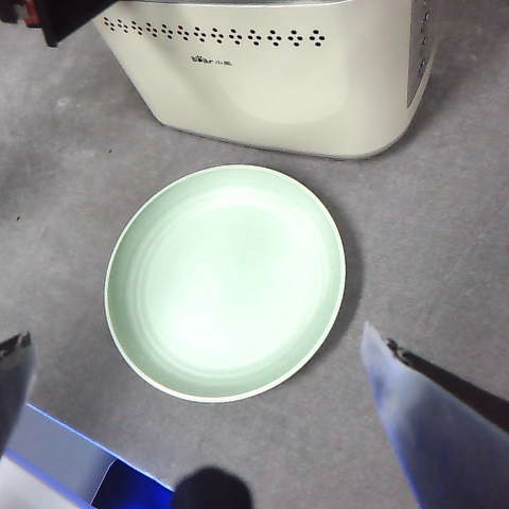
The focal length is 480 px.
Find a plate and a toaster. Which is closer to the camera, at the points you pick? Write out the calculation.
Plate: at (227, 275), depth ≈ 40.3 cm
Toaster: at (306, 76), depth ≈ 31.8 cm
Comparison: 31.8 < 40.3
Closer: toaster
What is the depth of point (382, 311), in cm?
35.6
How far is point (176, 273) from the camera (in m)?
0.417
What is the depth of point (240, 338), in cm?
37.9
